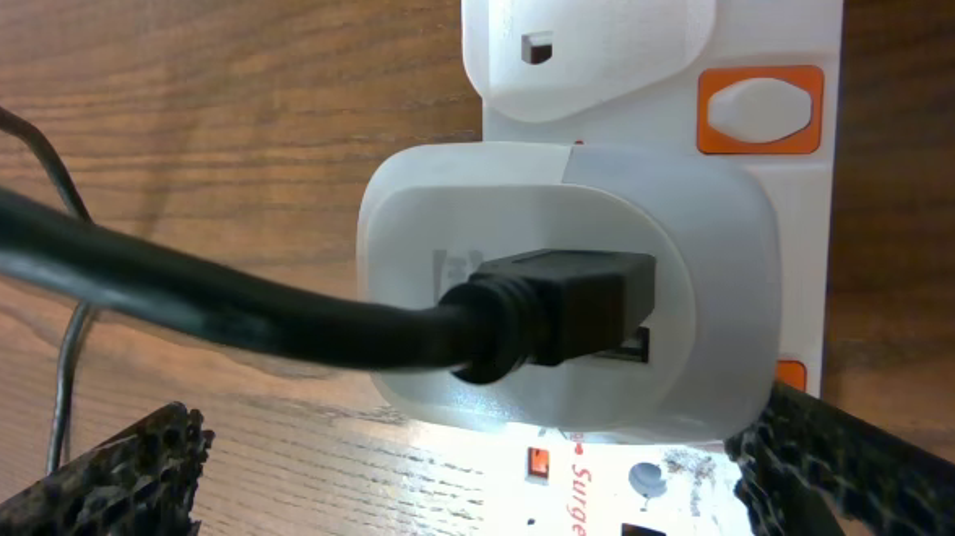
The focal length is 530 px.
Q: I need to line up with the white adapter at (653, 56). How far sideways (inches)?
A: right by 1.5 inches
Q: Tell me how far into the scene the white adapter at (653, 56) sits, measured from the camera. Measure in inches.
A: ~3.8 inches
Q: How far up or down in the gripper frame must the TCP shift to be aligned with the white adapter at (653, 56) (inches)?
A: up by 2.4 inches
